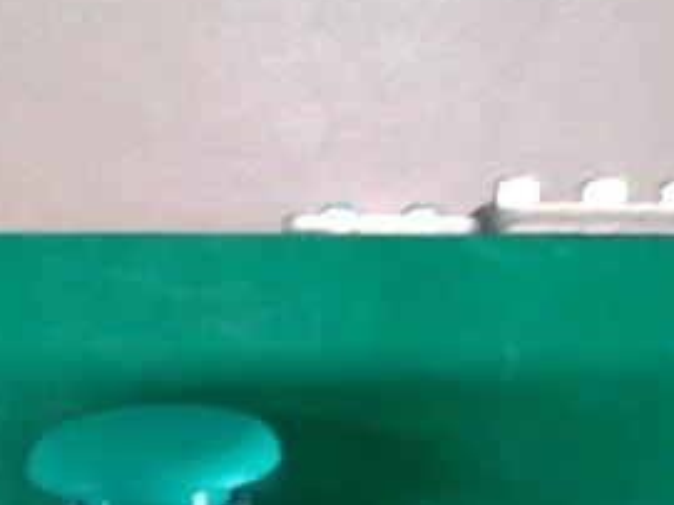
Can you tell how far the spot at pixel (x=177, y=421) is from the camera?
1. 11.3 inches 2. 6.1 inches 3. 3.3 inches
2
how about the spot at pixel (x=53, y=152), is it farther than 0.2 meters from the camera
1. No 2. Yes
2
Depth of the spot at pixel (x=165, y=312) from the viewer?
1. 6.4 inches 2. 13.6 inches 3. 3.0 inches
1
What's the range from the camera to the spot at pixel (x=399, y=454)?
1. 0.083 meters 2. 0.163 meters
2
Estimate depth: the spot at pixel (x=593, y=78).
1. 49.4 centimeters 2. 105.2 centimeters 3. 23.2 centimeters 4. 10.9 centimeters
3
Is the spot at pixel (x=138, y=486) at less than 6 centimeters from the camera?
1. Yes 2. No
2
